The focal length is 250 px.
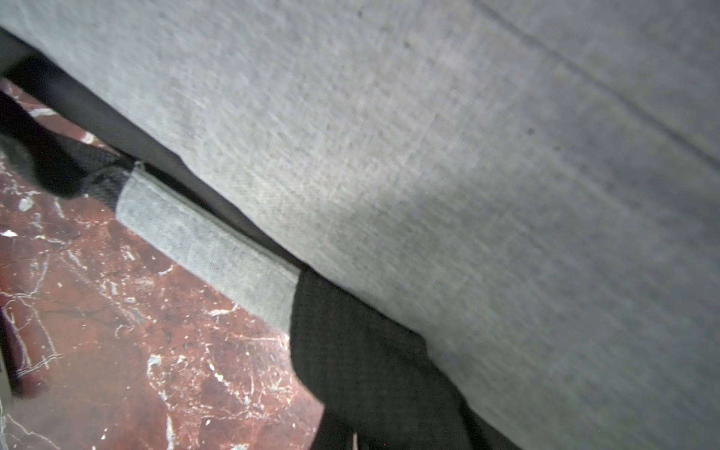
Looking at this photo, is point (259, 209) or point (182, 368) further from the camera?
point (182, 368)

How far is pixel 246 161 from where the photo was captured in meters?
0.068

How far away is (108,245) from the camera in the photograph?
136 millimetres

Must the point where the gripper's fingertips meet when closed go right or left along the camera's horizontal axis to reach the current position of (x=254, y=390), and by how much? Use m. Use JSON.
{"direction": "left", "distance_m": 0.049}

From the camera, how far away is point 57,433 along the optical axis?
0.172 meters

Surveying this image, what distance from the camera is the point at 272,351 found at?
0.117 meters

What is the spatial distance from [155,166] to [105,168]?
0.051ft

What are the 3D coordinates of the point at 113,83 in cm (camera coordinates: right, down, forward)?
(-7.0, -3.7, 7.3)

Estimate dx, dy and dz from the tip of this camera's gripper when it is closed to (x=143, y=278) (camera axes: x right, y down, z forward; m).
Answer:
(-0.111, -0.023, 0.037)

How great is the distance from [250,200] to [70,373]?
19.9cm

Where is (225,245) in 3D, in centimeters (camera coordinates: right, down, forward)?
(-3.8, 0.6, 7.5)

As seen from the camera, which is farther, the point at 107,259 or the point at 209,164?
the point at 107,259

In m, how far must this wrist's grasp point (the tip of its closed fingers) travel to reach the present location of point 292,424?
0.055

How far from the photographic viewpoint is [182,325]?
13.0 centimetres

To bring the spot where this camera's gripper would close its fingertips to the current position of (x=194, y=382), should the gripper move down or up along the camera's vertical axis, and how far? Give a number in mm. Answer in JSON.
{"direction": "down", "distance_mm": 28}

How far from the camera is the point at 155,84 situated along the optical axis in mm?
70

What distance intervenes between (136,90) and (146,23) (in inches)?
0.65

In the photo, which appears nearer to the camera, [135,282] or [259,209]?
[259,209]

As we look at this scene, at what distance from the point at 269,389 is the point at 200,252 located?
0.079m

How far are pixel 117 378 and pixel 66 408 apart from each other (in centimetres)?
5.9

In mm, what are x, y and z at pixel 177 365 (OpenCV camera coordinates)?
(-94, 71, 134)

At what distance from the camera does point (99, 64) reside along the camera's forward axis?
7.2cm

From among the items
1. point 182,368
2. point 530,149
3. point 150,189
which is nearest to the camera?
point 530,149

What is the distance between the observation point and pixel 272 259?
7.3 centimetres

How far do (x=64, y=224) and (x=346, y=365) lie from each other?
0.183m

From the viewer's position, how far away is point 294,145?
6.3cm

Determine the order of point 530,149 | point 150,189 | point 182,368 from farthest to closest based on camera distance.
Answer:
point 182,368 > point 150,189 > point 530,149
